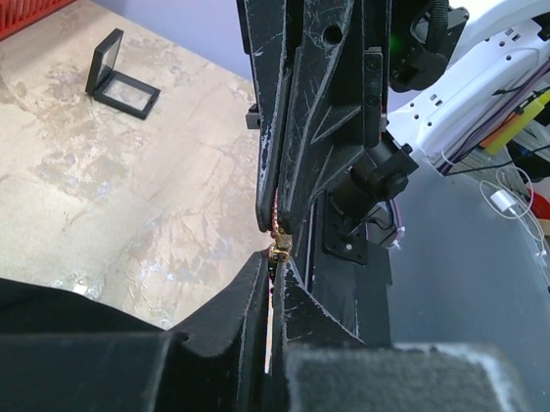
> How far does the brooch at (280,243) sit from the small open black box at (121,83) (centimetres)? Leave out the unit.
50.0
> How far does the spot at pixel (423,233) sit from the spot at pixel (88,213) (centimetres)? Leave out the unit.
50.8
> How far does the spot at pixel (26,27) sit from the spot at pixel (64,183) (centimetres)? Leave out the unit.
28.4
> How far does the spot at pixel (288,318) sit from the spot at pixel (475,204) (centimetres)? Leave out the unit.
83.3
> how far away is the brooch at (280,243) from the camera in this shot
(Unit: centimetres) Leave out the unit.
14.5
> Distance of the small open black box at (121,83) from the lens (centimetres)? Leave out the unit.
55.1
